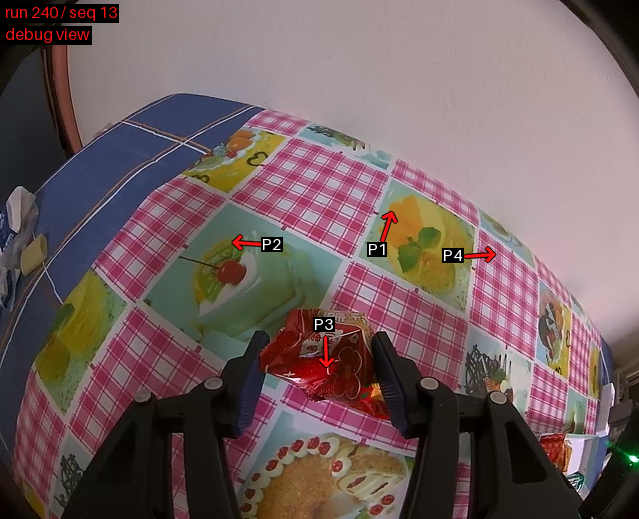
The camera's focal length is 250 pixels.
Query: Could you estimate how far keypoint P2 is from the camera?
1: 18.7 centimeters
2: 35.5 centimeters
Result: 1
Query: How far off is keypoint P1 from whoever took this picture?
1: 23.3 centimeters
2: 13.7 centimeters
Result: 1
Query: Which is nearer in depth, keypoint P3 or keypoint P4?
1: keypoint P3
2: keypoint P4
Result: 1
